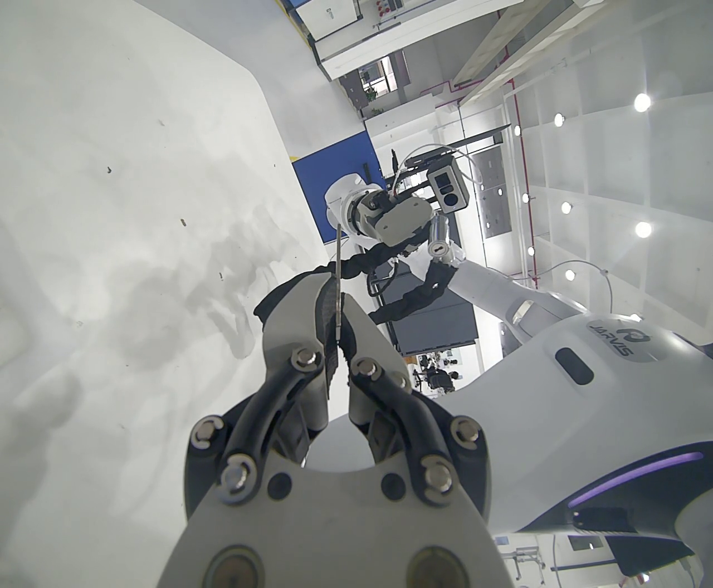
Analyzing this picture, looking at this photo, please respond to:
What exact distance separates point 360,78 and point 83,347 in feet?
23.384

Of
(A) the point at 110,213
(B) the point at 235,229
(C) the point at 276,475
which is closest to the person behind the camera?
(C) the point at 276,475

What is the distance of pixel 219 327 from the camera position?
1.098 feet

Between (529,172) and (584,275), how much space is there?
2.352 metres

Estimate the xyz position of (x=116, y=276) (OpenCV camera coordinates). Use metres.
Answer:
(-0.201, -0.020, 0.230)

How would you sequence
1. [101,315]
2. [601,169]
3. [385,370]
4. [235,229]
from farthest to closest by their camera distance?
1. [601,169]
2. [235,229]
3. [101,315]
4. [385,370]

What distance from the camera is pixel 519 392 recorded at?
0.371 m

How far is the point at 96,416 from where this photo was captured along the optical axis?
18.7 cm

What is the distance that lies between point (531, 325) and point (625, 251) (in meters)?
4.665

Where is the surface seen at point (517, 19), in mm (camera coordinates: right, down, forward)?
(2589, -4077, 3463)

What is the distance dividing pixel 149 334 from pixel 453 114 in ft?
24.445

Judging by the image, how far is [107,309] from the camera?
0.215 m

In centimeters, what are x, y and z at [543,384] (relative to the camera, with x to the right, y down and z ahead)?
(27.8, 11.8, 35.2)

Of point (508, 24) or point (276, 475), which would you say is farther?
point (508, 24)

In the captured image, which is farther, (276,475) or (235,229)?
(235,229)

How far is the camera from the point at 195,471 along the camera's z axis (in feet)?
0.204

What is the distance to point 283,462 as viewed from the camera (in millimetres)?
62

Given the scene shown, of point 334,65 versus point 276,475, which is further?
point 334,65

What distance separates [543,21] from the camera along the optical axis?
3425 mm

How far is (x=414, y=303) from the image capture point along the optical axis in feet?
0.917

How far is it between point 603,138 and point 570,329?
4863 millimetres

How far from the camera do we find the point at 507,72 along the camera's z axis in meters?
4.247

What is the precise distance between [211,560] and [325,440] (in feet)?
1.589
